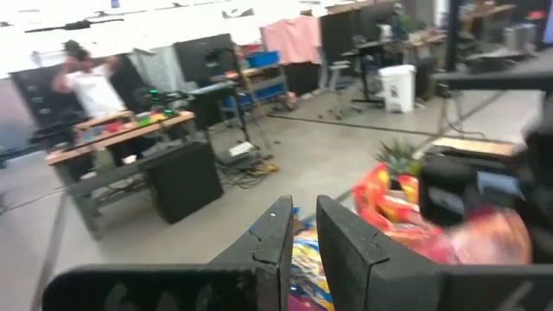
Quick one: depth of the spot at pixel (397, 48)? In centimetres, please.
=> 421.4
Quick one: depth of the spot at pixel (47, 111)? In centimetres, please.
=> 319.3
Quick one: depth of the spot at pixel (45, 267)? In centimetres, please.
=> 227.6
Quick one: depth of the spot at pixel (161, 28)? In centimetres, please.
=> 408.9
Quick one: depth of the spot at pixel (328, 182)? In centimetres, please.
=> 256.2
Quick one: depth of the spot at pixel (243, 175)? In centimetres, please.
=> 313.0
